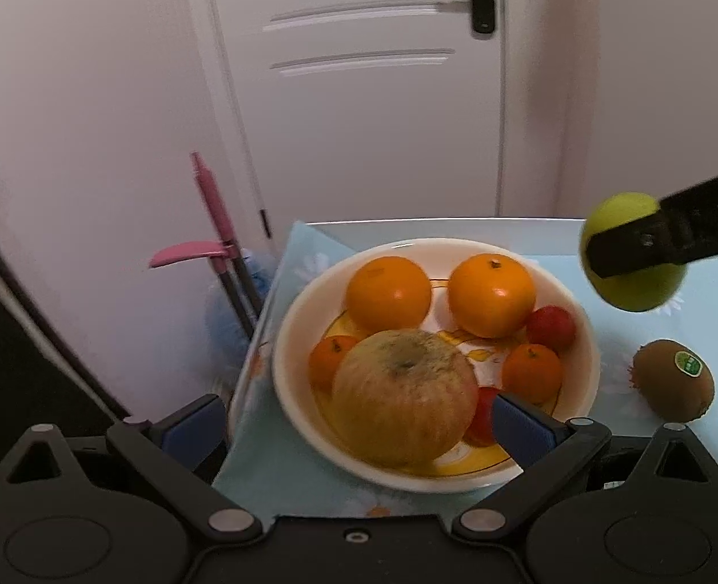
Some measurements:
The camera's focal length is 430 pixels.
Input: From where this photo was taken, how far away is the large brownish apple @ (403, 396)? Round it. Use a full sentence.
Output: From where the picture was taken, the large brownish apple @ (403, 396) is about 7in away.
Input: Distance of the kiwi @ (674, 388) from the lens? Round it. Use a full sentence.
Output: The camera sees the kiwi @ (674, 388) at a depth of 8in.
Input: Tell me how far it is between the kiwi @ (674, 388) and the large brownish apple @ (403, 396). Round it. Use a full sentence.
Output: The distance separating the kiwi @ (674, 388) and the large brownish apple @ (403, 396) is roughly 7in.
Input: Tell me the distance from the viewpoint to the pink-handled mop @ (212, 198). Round it. Use a full sentence.
Output: The distance from the camera to the pink-handled mop @ (212, 198) comes out to 18in.
